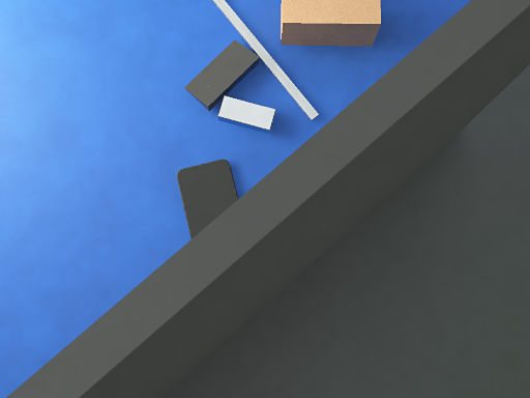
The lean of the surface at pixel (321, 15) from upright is 90°.
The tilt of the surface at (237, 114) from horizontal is 1°.
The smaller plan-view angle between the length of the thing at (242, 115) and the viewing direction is 78°.
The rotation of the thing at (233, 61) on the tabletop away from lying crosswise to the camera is 46°.
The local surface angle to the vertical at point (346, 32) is 0°.
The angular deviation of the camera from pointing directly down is 11°.
